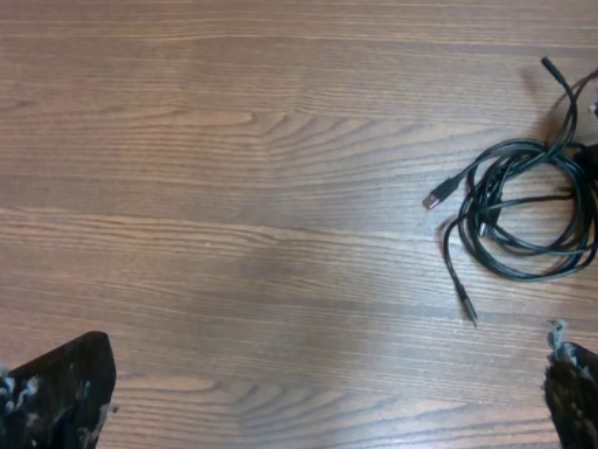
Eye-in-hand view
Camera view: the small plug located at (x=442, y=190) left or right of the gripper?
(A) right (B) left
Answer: A
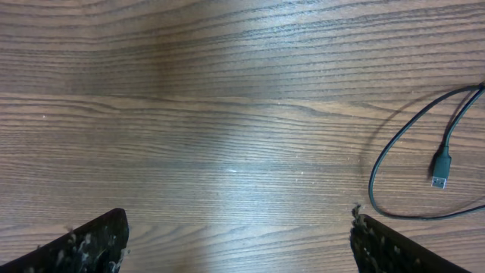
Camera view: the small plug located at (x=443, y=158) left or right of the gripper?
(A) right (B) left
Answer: A
